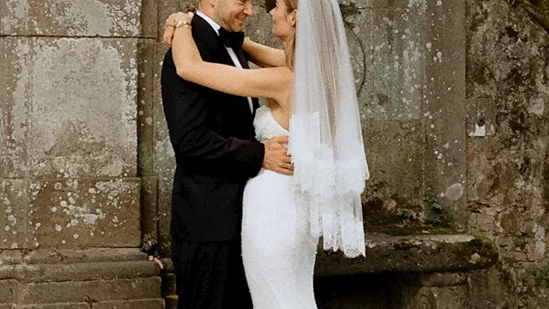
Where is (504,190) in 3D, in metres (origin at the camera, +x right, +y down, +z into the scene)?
(1.21, 0.19, 6.00)

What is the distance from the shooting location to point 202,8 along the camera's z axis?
4489 mm

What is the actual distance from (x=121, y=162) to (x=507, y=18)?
2.16m

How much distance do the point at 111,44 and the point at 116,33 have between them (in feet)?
0.18

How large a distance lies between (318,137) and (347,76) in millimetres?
260

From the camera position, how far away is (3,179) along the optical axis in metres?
5.19

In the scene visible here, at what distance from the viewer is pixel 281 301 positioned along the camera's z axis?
4242mm

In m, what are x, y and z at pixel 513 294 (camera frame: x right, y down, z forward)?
(1.27, 0.75, 6.10)

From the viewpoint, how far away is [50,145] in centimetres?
516

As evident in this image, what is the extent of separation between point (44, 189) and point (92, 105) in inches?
17.0

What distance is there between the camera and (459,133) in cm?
583

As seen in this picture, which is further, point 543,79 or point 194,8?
point 543,79

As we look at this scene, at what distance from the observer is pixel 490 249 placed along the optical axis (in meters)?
5.51

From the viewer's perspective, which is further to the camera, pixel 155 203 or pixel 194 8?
pixel 155 203

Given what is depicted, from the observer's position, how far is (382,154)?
5.66 metres

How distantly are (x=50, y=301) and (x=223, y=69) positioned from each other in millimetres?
1511

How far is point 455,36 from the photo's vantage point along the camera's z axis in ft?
19.0

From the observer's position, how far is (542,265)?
612 cm

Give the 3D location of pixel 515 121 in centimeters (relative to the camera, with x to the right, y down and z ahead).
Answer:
(126, -18, 599)

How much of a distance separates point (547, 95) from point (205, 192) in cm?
247
